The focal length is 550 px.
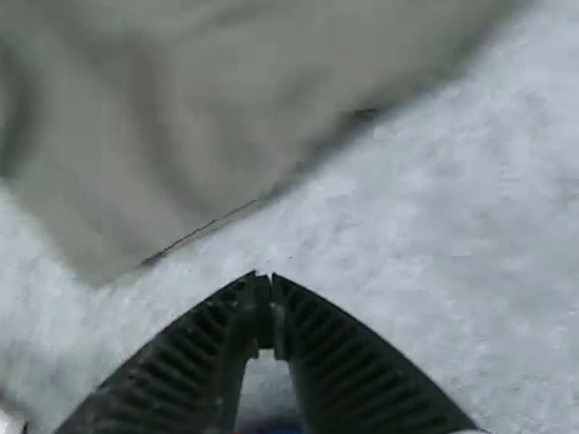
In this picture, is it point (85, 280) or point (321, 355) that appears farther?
point (85, 280)

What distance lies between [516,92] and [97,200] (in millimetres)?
162

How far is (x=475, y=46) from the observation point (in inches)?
7.52

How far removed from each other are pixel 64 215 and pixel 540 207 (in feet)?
0.605

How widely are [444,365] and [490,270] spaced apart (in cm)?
5.0

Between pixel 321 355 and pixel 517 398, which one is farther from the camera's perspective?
pixel 517 398

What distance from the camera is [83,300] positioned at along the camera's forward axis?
23.3 centimetres

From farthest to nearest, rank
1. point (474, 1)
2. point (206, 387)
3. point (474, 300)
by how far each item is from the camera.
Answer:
point (474, 300), point (474, 1), point (206, 387)

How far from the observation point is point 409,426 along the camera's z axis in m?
0.085

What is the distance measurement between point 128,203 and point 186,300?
4.8cm

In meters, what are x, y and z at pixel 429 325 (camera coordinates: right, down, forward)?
(0.059, 0.046, 0.233)

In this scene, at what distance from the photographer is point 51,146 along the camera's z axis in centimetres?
21.2

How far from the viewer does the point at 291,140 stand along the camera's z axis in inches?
8.12

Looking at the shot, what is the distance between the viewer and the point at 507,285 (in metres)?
0.225

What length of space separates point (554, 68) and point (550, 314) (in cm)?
10.3

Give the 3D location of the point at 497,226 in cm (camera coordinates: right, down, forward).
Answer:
(8.1, 0.4, 21.3)

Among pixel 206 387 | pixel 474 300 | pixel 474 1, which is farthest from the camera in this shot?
pixel 474 300

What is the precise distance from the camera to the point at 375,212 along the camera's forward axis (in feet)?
0.699

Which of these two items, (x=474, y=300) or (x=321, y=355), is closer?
(x=321, y=355)

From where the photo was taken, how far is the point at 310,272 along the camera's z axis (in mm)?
226

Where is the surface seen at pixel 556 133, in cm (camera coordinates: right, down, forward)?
(9.8, -3.1, 20.0)

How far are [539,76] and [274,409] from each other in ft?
0.583

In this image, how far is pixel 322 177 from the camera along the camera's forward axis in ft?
0.693
